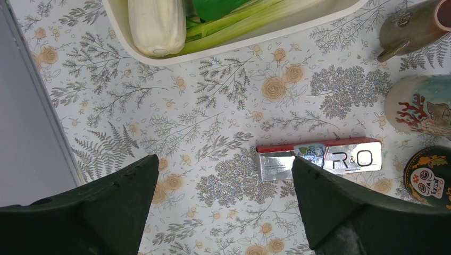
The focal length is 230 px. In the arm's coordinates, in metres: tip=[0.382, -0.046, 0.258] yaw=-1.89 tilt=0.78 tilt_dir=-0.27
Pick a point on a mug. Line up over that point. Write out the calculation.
Mug: at (417, 111)
Going straight down, the gripper lands at: (231, 127)
Offset right in the image ≈ 0.257 m
Offset up in the image ≈ 0.030 m
Image right, in the arm's axes = (cos(yaw), sin(yaw)) = (cos(-1.89), sin(-1.89)) = (-0.314, -0.949)
Image up, in the arm's axes = (-sin(yaw), cos(yaw)) = (0.949, -0.314)
Move = offset right * image right + offset up * image up = 0.257 * (-0.314, -0.949) + 0.030 * (0.949, -0.314) = (-0.052, -0.253) m
New position = tip + move = (0.382, -0.046) + (-0.052, -0.253) = (0.330, -0.299) m
Length of the move = sqrt((-0.052)^2 + (-0.253)^2) = 0.258 m
Lined up before moving (within 0.02 m)? 0.258 >= 0.02, so no
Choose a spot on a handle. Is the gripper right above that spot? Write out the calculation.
Handle: at (389, 53)
Going straight down, the gripper lands at: (231, 127)
Offset right in the image ≈ 0.231 m
Offset up in the image ≈ 0.114 m
Image right, in the arm's axes = (cos(yaw), sin(yaw)) = (cos(-1.89), sin(-1.89)) = (-0.314, -0.949)
Image up, in the arm's axes = (-sin(yaw), cos(yaw)) = (0.949, -0.314)
Move = offset right * image right + offset up * image up = 0.231 * (-0.314, -0.949) + 0.114 * (0.949, -0.314) = (0.036, -0.255) m
New position = tip + move = (0.382, -0.046) + (0.036, -0.255) = (0.418, -0.301) m
Length of the move = sqrt(0.036^2 + (-0.255)^2) = 0.258 m
Lined up (within 0.02 m)? 0.258 >= 0.02, so no
